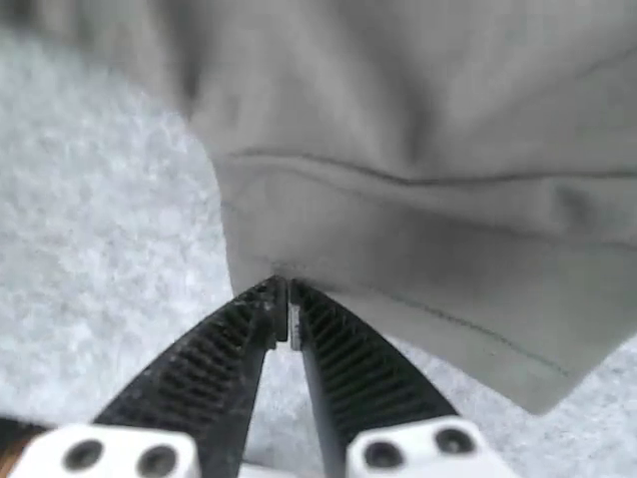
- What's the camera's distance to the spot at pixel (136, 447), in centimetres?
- The camera is 7.2 centimetres from the spot at pixel (136, 447).
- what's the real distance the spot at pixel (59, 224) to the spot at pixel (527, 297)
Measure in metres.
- My estimate is 0.138 metres.
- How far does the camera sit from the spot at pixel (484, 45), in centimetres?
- It's roughly 10.0 centimetres from the lens.
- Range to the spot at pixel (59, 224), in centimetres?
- I'd estimate 13.2 centimetres.
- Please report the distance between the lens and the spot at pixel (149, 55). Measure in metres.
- 0.103 metres, roughly.
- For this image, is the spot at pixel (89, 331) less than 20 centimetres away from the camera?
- Yes
